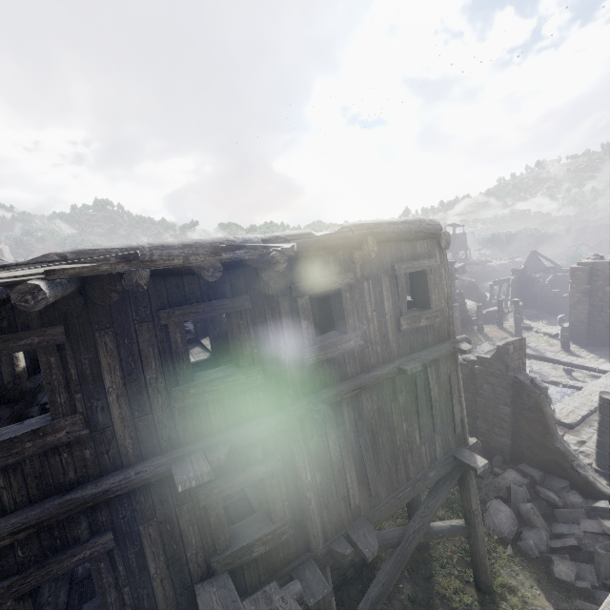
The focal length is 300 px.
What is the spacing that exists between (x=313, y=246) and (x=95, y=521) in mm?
4960

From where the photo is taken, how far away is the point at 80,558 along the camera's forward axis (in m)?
3.78

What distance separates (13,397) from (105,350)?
4881mm

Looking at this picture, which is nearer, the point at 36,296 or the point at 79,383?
the point at 36,296

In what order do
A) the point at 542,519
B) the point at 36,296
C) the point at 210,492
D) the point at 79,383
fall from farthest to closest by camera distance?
the point at 542,519, the point at 210,492, the point at 79,383, the point at 36,296

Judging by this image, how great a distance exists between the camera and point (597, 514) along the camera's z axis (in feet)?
31.9

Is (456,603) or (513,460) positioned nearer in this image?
(456,603)

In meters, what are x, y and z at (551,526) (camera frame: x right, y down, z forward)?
(7.95, 7.15, 9.84)

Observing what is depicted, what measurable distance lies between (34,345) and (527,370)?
2789 cm

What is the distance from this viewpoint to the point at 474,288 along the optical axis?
143 ft

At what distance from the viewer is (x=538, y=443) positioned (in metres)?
11.5

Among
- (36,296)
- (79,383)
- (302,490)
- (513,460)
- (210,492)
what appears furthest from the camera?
(513,460)

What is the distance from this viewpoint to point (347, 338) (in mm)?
5762

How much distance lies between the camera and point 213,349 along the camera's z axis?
8969 mm

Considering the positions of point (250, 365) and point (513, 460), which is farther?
point (513, 460)

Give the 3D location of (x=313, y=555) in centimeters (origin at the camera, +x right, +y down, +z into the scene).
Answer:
(15, 450, 549)

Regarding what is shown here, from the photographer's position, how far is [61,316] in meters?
3.74

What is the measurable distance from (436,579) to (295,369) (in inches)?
328

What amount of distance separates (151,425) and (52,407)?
115cm

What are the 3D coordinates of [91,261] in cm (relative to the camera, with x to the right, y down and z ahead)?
(-246, -50, 351)

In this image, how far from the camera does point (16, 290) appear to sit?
245 cm

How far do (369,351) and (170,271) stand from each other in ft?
12.9

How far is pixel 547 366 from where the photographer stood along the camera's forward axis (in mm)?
22906
